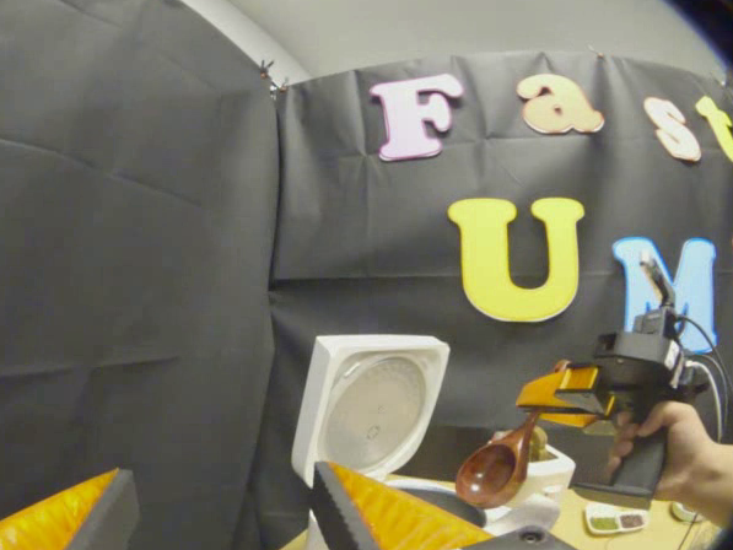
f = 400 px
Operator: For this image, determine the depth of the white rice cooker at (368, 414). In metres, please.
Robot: Approx. 0.536 m.
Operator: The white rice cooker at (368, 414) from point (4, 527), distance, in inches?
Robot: Approx. 20.2 in.
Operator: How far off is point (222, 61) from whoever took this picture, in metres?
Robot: Approx. 0.974 m.
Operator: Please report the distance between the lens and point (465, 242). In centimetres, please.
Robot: Approx. 98.2 cm.
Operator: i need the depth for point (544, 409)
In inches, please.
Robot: Approx. 15.9 in.
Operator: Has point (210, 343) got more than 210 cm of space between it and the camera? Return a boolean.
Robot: False
